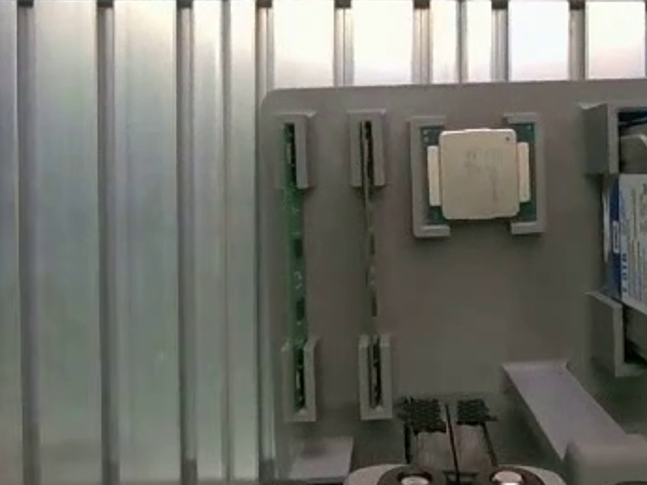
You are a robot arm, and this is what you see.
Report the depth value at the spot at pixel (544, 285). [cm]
36.4 cm
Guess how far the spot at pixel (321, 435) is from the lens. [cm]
37.7 cm
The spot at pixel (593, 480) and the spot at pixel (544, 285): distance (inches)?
5.7 in
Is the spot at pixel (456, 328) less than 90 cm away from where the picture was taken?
Yep
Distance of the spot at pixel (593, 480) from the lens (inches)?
9.2 in
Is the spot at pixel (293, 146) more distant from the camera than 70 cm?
Nope
